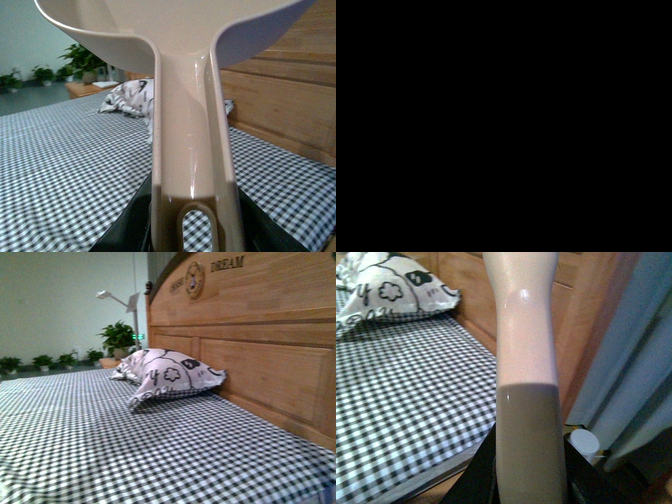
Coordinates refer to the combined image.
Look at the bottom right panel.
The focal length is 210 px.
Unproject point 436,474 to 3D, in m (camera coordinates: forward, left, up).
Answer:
(0.359, 0.117, -0.163)

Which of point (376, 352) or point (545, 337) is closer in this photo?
point (545, 337)

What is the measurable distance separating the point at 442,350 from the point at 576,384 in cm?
41.1

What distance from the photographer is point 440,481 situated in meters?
0.353

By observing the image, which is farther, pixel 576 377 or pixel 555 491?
pixel 576 377

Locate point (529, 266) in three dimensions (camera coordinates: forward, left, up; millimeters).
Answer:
(93, -11, 51)

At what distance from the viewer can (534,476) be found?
0.215 ft

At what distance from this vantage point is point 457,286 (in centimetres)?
72.9

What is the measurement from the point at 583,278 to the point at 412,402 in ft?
1.386

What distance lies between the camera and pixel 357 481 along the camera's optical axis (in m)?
0.332

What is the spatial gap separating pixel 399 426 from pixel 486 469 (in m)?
0.407

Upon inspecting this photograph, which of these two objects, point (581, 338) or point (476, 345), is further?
point (476, 345)

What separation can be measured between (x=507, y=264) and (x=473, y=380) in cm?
46.1

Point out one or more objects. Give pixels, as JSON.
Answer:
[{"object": "blue curtain", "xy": [630, 357]}]

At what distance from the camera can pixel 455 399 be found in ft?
1.599

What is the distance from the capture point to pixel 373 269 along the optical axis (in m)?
0.655

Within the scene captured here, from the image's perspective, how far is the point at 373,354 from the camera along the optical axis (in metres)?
0.594

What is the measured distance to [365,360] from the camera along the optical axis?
1.862ft
